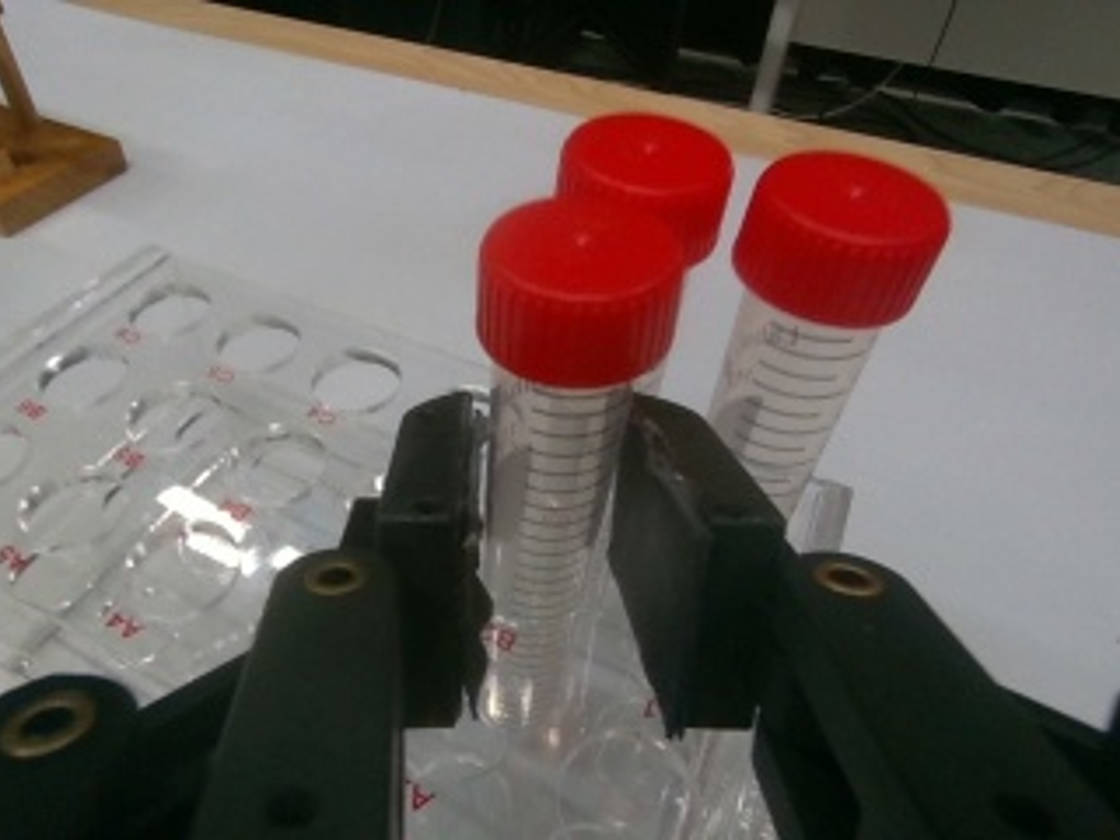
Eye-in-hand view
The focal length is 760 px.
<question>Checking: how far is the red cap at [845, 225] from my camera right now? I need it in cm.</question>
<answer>~7.8 cm</answer>
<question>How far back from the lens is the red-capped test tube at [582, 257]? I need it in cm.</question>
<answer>~6.2 cm</answer>
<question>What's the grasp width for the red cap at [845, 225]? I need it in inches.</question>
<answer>~0.8 in</answer>
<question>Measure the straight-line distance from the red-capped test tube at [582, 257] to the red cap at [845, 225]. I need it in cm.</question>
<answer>~3.4 cm</answer>
